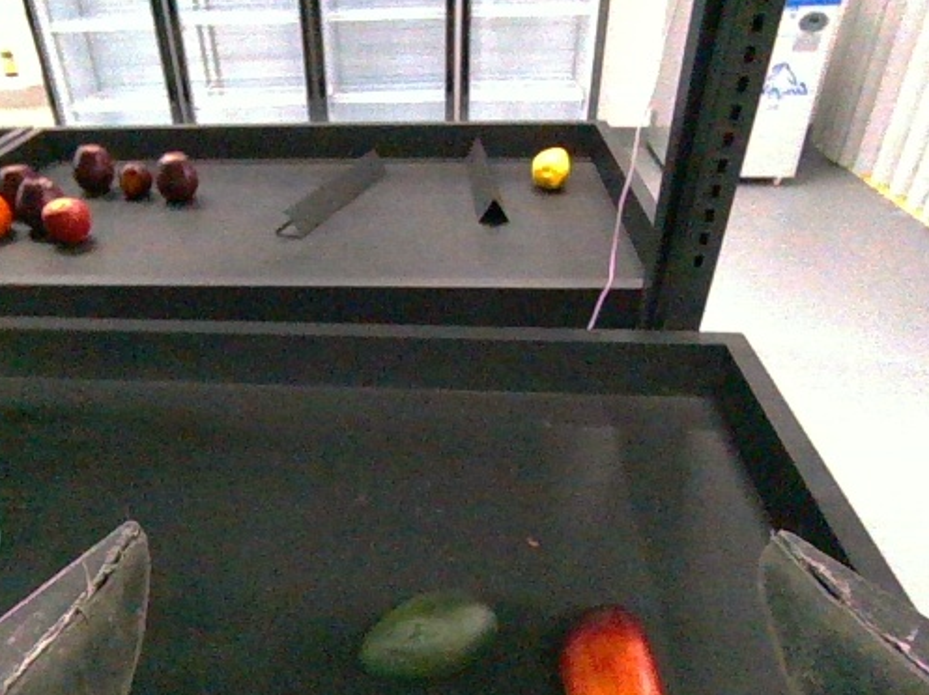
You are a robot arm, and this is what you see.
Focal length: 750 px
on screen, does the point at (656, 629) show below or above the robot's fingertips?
below
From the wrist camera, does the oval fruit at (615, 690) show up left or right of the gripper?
right
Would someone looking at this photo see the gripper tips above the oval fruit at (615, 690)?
yes
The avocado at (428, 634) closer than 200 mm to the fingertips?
no
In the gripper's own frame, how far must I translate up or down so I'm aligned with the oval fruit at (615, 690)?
down 322 mm
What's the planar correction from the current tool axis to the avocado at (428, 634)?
right 16 mm, down 330 mm
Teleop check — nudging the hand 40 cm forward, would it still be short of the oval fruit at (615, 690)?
no
